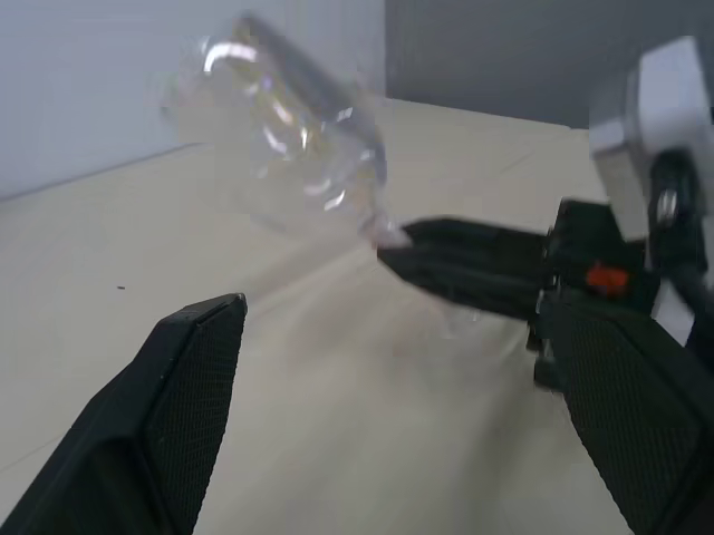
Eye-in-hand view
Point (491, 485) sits 19 cm from the camera.
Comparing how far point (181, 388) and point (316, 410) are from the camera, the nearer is point (181, 388).
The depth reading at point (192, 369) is 7 cm.
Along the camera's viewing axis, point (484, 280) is 16 cm out.
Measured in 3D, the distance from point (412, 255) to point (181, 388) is 12 cm.
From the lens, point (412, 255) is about 18 cm away.
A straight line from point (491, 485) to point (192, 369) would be 16 cm long.
